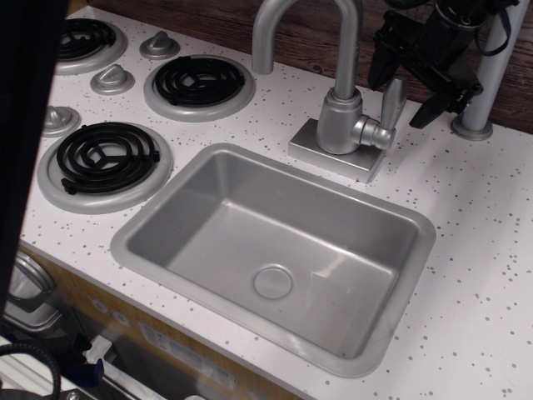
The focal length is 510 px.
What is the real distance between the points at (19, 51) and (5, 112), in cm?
1.7
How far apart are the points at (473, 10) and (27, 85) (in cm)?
32.0
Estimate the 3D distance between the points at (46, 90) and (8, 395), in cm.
19.2
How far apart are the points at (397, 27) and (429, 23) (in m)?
0.035
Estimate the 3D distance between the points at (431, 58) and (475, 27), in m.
0.044
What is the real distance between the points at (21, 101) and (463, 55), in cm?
37.2
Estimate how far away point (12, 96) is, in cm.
13.3
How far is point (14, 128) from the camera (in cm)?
13.9
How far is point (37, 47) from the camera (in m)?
0.131
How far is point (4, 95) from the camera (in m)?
0.132
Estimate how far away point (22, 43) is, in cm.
12.8
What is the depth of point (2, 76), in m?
0.129
